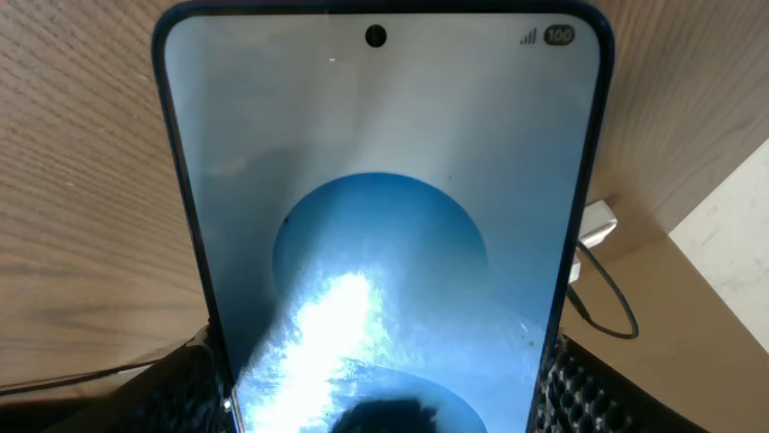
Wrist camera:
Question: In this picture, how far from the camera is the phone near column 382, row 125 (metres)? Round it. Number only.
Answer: 0.07

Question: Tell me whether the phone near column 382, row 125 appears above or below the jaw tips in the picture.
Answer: above

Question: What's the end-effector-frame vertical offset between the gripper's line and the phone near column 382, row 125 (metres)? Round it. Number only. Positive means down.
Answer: -0.06

